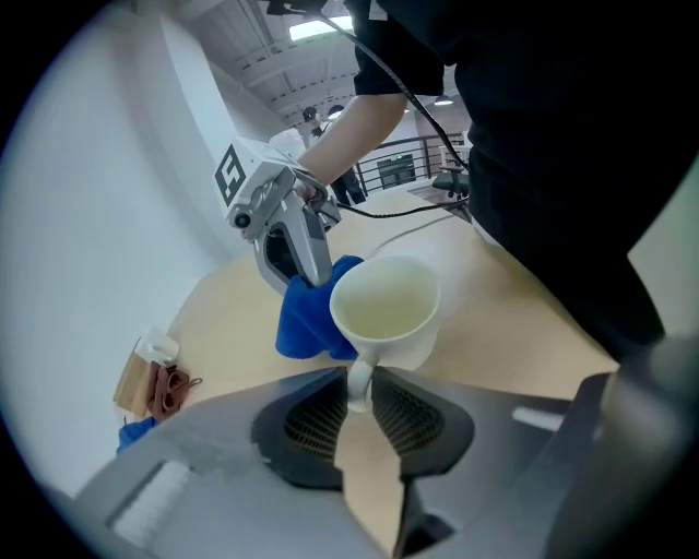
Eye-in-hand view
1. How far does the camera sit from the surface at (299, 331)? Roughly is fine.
~131 mm
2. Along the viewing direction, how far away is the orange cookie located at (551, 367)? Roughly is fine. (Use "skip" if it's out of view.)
skip
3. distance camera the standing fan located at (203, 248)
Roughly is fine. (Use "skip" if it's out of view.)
skip
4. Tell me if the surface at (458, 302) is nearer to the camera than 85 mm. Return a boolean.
False
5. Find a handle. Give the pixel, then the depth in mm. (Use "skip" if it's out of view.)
(359, 384), 102 mm
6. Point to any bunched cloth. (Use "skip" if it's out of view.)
(309, 318)
